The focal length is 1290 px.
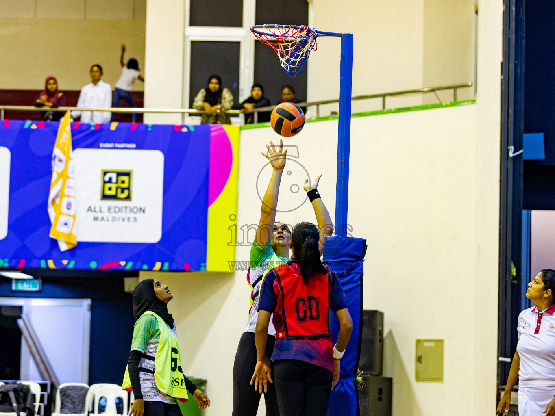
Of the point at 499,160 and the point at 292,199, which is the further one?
the point at 292,199

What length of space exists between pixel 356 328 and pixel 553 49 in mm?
5311

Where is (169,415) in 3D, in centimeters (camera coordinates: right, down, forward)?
(-67, 130, 805)

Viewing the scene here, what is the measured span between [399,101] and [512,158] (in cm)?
663

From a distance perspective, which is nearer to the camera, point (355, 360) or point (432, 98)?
point (355, 360)

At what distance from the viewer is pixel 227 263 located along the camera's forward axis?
17.3 m

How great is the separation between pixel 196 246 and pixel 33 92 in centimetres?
947

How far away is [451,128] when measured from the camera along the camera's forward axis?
1458 centimetres

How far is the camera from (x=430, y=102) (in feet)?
59.9

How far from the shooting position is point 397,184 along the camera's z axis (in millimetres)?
15127

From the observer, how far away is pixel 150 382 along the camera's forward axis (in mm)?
7981

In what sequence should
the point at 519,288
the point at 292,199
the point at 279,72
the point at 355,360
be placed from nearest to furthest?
1. the point at 355,360
2. the point at 519,288
3. the point at 292,199
4. the point at 279,72

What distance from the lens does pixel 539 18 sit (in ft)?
43.9

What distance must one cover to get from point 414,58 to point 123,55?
7.60 m

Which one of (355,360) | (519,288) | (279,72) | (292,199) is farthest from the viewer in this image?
(279,72)

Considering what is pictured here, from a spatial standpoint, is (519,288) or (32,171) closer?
(519,288)

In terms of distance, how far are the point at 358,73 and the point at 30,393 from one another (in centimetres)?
665

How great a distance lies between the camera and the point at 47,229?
57.2 feet

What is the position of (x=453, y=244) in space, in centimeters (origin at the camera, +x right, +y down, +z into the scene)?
(195, 41, 1429)

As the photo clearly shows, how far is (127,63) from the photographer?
2106 centimetres

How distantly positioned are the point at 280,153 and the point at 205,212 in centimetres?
835

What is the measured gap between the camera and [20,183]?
17614mm

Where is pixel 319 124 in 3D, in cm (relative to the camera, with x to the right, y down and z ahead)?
(54, -107, 1646)
